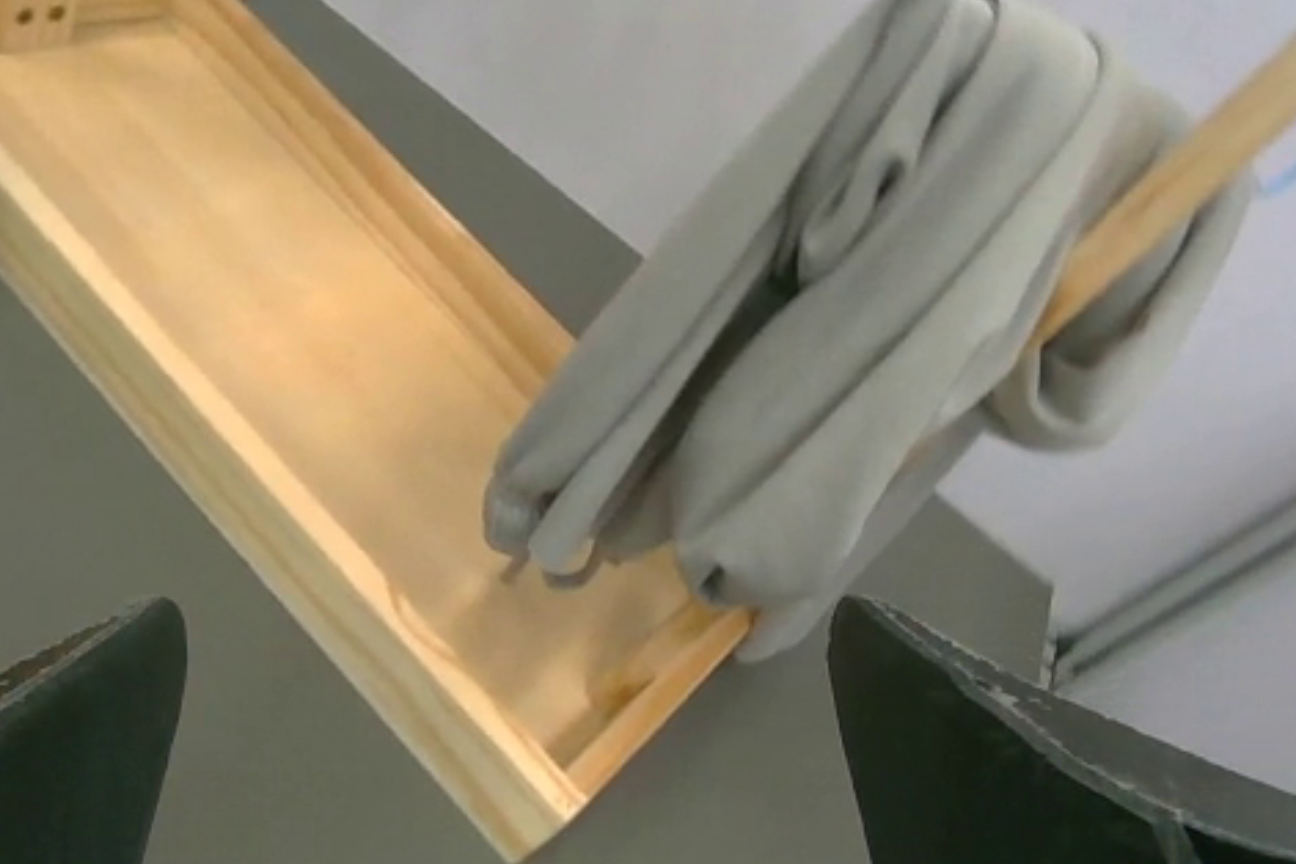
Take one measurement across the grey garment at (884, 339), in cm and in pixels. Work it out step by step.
True size ~ 20.8 cm
Opposite edges: (683, 572), (1121, 67)
Apparent size = sqrt((1121 - 683)**2 + (572 - 67)**2) = 668 px
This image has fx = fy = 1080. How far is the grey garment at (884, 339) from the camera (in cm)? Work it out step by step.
Distance from the camera = focal length * true size / apparent size = 1080 * 20.8 / 668 = 33.6 cm
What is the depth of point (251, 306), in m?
0.60
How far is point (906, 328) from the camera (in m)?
0.33
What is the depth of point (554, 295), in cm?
75.2
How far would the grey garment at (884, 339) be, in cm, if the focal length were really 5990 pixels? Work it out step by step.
Distance from the camera = focal length * true size / apparent size = 5990 * 20.8 / 668 = 186.5 cm
